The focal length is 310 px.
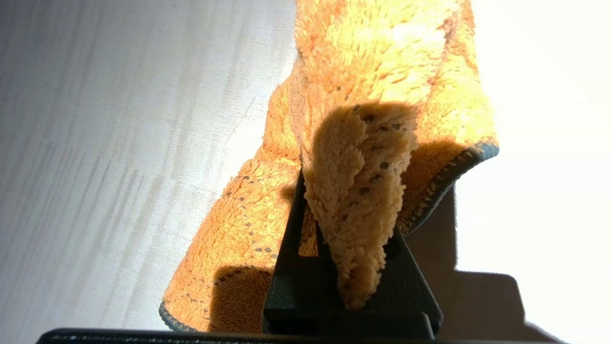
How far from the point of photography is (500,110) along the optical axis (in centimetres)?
12.5

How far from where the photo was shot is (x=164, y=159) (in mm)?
166

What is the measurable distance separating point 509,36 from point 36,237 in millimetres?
272

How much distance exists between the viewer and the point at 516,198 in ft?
0.39

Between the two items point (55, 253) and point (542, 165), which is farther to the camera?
point (55, 253)

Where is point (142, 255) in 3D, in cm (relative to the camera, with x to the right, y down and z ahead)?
(-8.6, 4.2, 16.3)

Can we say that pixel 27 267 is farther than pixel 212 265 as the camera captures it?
Yes

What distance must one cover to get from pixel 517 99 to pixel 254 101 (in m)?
0.12

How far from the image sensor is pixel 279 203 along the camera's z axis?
0.12 m

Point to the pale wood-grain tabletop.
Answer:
(120, 144)

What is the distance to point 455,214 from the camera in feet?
0.41

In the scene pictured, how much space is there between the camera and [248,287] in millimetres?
116

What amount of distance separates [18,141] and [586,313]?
30.9 cm

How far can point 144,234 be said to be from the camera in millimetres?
164

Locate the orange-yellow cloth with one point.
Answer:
[381, 61]

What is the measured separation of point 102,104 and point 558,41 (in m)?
0.23

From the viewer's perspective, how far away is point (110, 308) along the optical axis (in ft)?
0.54

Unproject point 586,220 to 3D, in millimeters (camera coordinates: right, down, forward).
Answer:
(102, 16, 111)
